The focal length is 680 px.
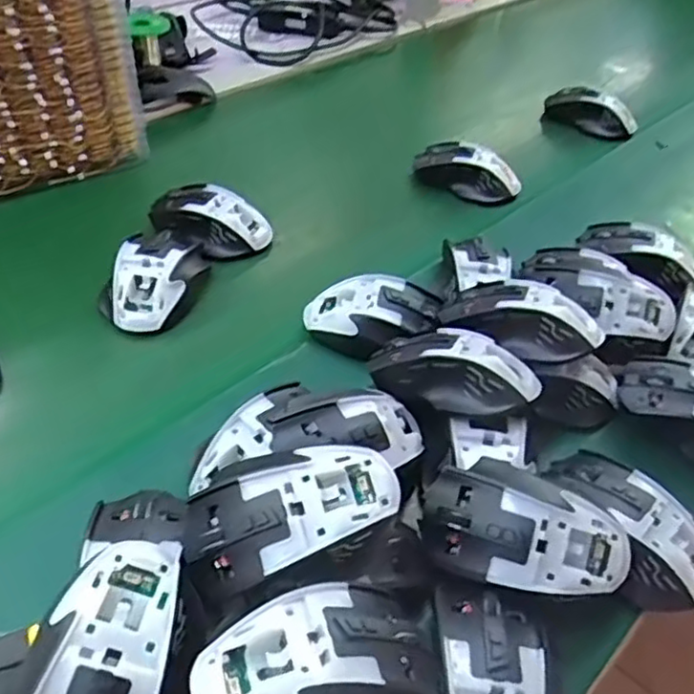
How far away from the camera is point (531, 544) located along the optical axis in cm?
37.4

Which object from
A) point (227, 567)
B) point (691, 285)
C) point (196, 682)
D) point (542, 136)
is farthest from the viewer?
point (542, 136)

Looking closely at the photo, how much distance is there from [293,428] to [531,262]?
322 millimetres

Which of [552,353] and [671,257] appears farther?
[671,257]

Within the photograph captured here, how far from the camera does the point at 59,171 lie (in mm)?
691

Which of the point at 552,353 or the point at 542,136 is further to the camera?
the point at 542,136

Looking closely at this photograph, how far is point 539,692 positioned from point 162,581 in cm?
19.4

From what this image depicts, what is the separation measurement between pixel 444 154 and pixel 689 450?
0.41m

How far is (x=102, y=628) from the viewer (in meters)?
0.31

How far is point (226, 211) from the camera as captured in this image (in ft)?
2.07

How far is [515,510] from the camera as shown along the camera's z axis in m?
0.38

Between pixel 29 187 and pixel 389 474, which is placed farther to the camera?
pixel 29 187

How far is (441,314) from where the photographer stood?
1.753 ft

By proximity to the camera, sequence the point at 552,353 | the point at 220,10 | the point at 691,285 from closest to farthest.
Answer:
the point at 552,353
the point at 691,285
the point at 220,10

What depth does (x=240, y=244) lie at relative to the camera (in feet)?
2.07

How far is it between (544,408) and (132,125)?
516 millimetres

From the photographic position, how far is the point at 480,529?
38.2cm

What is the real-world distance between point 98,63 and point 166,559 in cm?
52.3

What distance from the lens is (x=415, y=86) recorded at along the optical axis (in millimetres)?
1255

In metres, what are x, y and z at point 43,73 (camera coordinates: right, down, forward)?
(-0.280, -0.253, 0.626)

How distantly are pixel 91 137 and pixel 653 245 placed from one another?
1.857ft

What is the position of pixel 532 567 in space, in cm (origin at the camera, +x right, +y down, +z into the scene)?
(10.2, 12.1, 37.4)

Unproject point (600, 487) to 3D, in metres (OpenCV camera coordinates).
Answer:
(0.159, 0.088, 0.426)
